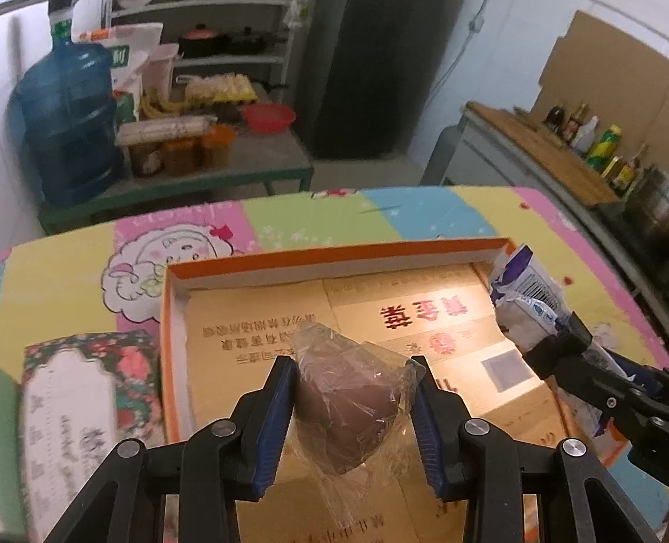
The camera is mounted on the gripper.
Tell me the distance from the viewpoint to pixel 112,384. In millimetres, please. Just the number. 118
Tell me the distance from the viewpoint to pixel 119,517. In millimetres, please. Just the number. 41
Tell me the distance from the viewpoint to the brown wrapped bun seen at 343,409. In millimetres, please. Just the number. 97
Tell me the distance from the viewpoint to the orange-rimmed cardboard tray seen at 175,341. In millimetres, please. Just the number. 181
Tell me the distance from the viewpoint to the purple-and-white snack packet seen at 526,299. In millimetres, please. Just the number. 152
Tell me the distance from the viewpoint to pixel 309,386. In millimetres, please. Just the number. 103
